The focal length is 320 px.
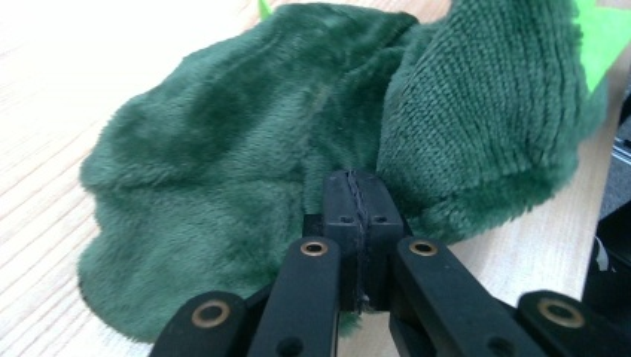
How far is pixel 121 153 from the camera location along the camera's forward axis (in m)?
0.112

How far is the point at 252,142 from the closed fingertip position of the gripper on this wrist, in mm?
42

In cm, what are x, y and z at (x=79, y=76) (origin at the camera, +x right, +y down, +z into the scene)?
(-13.9, -6.0, 18.9)

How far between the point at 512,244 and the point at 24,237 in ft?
0.775

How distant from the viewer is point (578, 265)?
0.542 ft

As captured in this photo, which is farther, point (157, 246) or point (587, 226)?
point (587, 226)

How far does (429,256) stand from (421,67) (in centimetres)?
5.1

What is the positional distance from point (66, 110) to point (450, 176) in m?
0.199

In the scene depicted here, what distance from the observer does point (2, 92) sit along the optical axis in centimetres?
17.8

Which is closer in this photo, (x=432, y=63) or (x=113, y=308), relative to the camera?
(x=432, y=63)

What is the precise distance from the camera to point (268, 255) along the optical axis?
10.6 centimetres

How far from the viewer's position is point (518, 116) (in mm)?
102

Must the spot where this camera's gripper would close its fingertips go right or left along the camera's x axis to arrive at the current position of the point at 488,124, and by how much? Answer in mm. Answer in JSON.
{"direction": "right", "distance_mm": 38}

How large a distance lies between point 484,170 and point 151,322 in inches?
4.51

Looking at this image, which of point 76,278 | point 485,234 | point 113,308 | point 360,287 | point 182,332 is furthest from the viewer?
point 485,234

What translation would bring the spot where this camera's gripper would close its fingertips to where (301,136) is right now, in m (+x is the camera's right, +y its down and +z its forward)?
(-0.015, -0.024, 0.015)

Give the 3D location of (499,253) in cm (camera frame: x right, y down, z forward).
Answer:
(9.4, 3.8, 16.5)

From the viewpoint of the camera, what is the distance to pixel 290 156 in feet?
0.414

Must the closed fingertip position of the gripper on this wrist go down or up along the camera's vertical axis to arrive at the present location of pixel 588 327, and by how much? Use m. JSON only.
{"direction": "down", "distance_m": 0.017}

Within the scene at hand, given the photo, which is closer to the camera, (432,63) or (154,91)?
(432,63)

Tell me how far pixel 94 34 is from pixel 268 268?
7.98 inches

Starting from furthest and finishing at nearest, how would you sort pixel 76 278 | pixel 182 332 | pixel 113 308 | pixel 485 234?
1. pixel 485 234
2. pixel 76 278
3. pixel 113 308
4. pixel 182 332

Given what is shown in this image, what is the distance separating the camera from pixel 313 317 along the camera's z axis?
0.053 m

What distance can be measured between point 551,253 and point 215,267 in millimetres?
168

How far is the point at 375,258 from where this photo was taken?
8.0 cm

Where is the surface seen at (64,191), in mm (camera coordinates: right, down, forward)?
(-123, 6, 157)

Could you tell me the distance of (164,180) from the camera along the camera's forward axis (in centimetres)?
11.3
